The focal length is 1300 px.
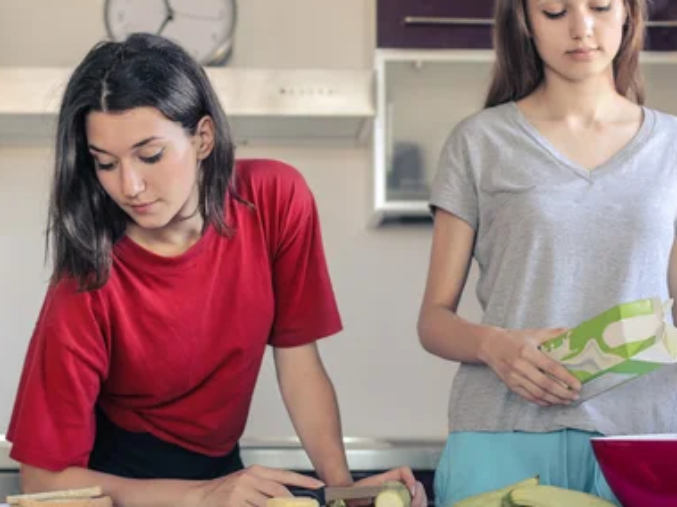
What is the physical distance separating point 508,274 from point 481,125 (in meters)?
0.21

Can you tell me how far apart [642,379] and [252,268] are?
53cm

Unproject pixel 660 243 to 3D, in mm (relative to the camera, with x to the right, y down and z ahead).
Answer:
(419, -13, 1709)

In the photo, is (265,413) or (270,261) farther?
(265,413)

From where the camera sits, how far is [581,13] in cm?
172

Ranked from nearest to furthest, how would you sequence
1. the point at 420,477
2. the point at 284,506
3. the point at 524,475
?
1. the point at 284,506
2. the point at 524,475
3. the point at 420,477

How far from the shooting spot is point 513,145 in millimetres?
1764

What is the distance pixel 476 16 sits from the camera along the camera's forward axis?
122 inches

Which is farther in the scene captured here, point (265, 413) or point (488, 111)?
point (265, 413)

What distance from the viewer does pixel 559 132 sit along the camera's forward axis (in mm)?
1774

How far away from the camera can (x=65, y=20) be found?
3390 mm

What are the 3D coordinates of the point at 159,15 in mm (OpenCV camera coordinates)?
(-437, -583, 3158)

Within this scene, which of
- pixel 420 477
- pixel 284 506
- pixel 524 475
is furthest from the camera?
pixel 420 477

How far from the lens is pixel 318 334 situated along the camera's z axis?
186 cm

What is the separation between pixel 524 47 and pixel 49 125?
1.62 meters

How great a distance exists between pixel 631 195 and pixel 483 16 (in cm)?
148

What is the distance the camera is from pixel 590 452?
1672 millimetres

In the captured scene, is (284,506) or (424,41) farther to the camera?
(424,41)

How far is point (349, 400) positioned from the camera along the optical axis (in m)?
3.37

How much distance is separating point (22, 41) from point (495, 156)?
77.1 inches

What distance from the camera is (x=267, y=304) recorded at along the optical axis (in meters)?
1.79

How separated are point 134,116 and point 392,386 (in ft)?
6.14

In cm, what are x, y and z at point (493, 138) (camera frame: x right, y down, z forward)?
(21, -16, 177)
